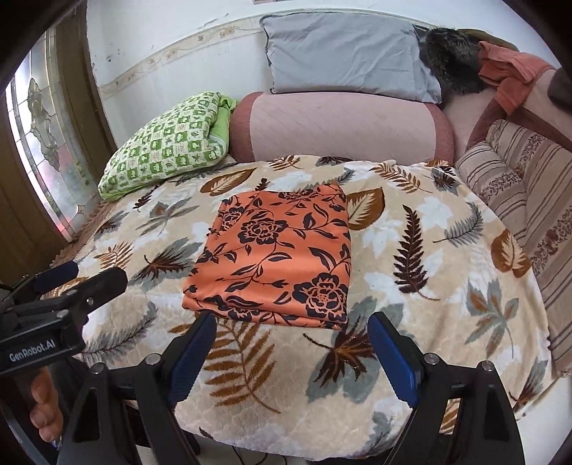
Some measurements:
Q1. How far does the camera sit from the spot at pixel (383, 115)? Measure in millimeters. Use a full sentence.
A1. Along the camera's viewing axis, the spot at pixel (383, 115) is 574 millimeters out.

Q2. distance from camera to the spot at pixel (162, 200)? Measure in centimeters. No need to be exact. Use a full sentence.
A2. The distance from the camera to the spot at pixel (162, 200) is 57 centimeters.

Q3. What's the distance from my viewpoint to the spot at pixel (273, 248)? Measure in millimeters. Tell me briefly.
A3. The depth of the spot at pixel (273, 248) is 333 millimeters.

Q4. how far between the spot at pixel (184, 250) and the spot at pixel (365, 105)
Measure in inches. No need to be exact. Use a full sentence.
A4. In the real scene, the spot at pixel (184, 250) and the spot at pixel (365, 105) are separated by 27 inches, point to point.

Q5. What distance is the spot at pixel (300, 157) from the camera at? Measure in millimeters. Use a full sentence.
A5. Relative to the camera, the spot at pixel (300, 157) sits at a depth of 658 millimeters.

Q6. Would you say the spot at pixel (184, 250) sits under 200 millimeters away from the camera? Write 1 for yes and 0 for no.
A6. 0

